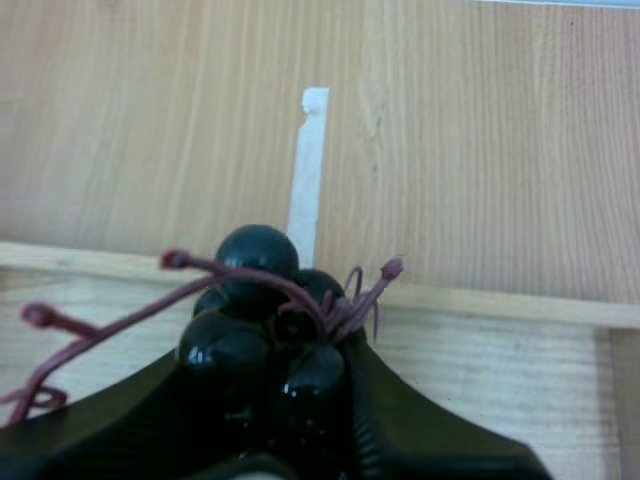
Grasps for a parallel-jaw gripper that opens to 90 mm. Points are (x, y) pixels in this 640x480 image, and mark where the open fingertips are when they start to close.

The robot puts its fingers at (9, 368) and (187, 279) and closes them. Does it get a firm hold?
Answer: No

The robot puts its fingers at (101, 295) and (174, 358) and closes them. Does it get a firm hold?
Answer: Yes

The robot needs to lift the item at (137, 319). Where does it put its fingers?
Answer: [[89, 335], [243, 283]]

